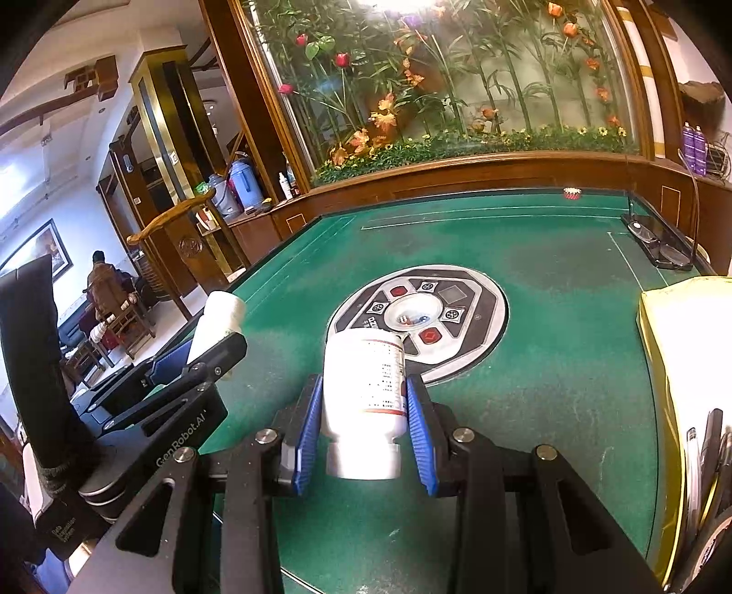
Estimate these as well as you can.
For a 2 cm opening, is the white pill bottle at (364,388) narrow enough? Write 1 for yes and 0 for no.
0

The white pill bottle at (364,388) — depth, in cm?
10.0

